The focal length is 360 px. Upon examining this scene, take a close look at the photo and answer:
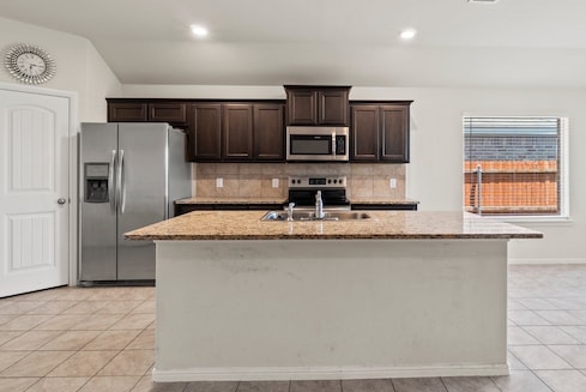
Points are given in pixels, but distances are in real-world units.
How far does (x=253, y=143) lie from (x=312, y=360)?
2.95 metres

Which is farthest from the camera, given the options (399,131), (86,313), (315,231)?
(399,131)

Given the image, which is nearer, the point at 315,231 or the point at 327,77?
the point at 315,231

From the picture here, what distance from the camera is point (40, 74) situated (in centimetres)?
393

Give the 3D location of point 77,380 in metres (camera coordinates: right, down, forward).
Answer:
(-1.28, 1.10, 2.36)

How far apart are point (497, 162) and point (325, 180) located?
97.6 inches

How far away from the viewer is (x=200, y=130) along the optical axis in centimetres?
464

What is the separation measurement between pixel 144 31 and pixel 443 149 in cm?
392

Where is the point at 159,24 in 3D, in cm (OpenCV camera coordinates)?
(-133, -174, 364)

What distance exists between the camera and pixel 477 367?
2.18m

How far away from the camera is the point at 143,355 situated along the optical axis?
2632 mm

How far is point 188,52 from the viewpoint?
4251mm

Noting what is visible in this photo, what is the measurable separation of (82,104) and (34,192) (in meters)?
1.06

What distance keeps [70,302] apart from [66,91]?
7.27ft

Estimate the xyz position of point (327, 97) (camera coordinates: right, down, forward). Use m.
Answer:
(0.44, -1.22, 4.34)

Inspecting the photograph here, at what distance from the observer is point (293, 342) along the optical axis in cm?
226

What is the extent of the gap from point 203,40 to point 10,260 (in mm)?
2990

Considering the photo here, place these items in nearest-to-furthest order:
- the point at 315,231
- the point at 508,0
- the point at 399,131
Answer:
the point at 315,231, the point at 508,0, the point at 399,131

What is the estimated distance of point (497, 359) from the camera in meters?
2.17

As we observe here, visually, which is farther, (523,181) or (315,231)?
(523,181)

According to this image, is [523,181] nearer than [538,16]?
No

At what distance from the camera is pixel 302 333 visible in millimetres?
2250

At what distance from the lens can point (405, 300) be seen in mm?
2195
